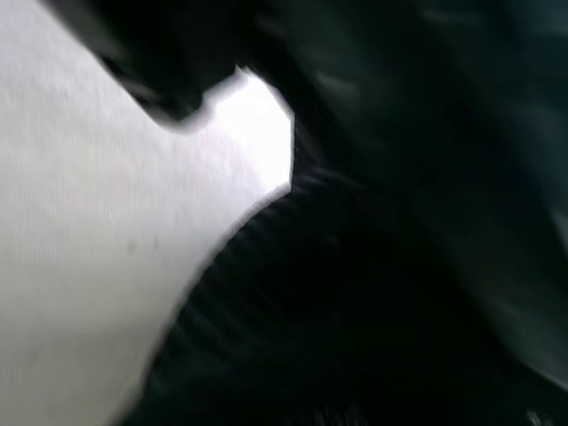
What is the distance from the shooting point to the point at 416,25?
49 mm

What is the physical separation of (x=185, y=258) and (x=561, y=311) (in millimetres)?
101

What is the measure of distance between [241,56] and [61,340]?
0.083 metres

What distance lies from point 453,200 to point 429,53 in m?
0.022

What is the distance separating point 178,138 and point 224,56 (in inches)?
4.22

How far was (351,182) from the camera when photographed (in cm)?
6.3

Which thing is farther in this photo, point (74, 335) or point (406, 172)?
point (74, 335)

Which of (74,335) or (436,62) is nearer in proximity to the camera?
(436,62)

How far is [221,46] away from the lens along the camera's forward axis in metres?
0.061

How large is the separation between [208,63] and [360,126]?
1.16 inches

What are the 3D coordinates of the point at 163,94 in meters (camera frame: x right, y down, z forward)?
(-0.021, -0.021, 0.064)

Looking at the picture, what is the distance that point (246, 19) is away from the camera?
2.30 inches

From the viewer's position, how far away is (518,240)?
0.049 m

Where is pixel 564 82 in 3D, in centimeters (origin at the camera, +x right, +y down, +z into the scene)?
(3.7, -1.7, 4.5)

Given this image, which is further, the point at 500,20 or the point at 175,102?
the point at 175,102

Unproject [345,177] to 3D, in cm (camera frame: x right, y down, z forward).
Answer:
(1.2, -0.6, 6.4)

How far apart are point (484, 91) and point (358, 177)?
0.074 feet

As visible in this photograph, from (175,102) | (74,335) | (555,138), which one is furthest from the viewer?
(74,335)

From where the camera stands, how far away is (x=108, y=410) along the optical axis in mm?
83

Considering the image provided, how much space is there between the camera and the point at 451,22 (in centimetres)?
4.8

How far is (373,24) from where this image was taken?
5.0 centimetres

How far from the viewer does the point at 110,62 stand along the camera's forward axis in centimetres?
6.0

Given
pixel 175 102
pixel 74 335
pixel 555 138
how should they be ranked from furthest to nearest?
pixel 74 335, pixel 175 102, pixel 555 138
